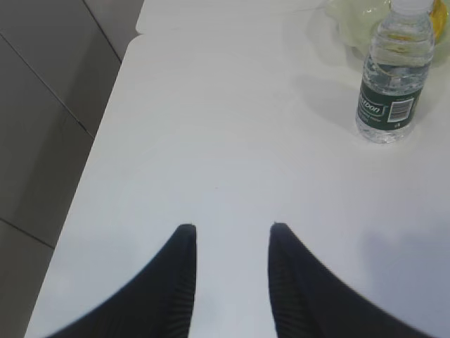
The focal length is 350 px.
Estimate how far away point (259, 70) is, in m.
0.520
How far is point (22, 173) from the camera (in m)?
0.888
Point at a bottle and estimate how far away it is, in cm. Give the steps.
Position in the image: (394, 78)
Edges: (365, 59), (427, 77)
Apparent span = √((427 − 365)² + (77 − 59)²) = 65 px
True span ≈ 5.9 cm
Depth = focal length × true span / apparent span = 350 × 5.9 / 65 = 31.8 cm
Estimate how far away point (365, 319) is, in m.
0.067
